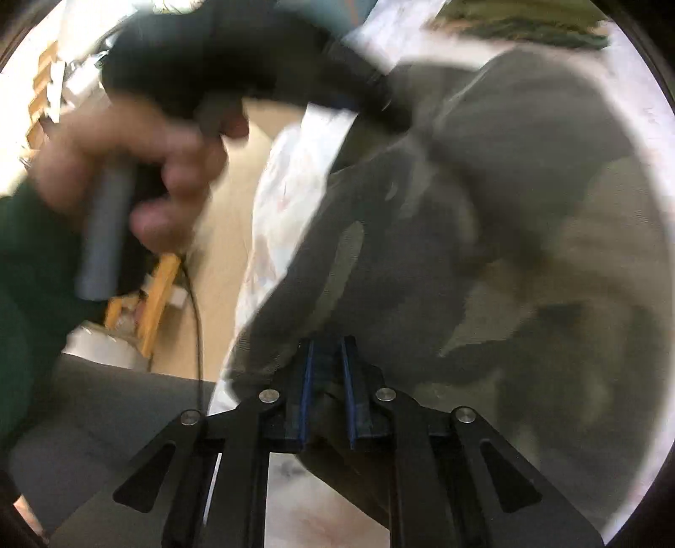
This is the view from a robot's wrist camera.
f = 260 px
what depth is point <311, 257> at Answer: 152mm
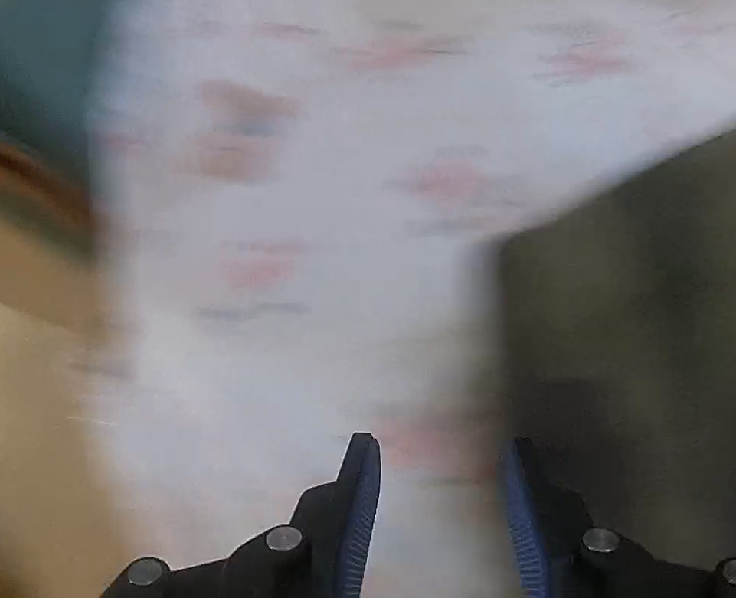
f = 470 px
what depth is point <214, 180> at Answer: 204mm
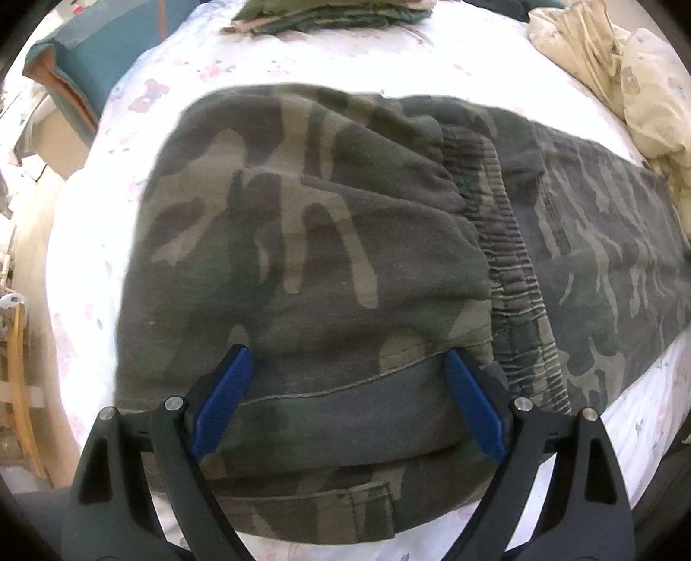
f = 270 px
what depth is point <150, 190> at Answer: 110mm
